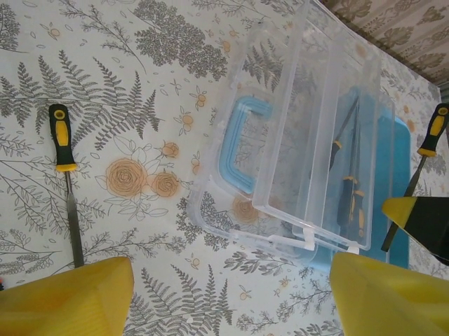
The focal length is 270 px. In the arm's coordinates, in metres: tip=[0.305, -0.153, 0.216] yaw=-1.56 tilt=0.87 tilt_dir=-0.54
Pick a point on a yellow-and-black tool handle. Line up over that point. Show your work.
Yellow-and-black tool handle: at (59, 120)
Spot straight below the gripper: (120, 251)
Error right in the picture ≈ -0.066 m
Error up in the picture ≈ 0.114 m
Picture right, in the arm's axes = (cos(yaw), sin(yaw)) = (cos(-1.56), sin(-1.56)) = (0.011, -1.000)
Picture up, in the arm's axes = (-sin(yaw), cos(yaw)) = (1.000, 0.011)
Move = error right · picture right + error up · picture up = -0.066 · (0.011, -1.000) + 0.114 · (1.000, 0.011) = (0.113, 0.067) m
New position = tip + move = (0.305, -0.153) + (0.113, 0.067) = (0.418, -0.086) m
Distance to move = √(0.113² + 0.067²) = 0.131 m
Lined up before moving (within 0.02 m)? 0.131 ≥ 0.02, so no
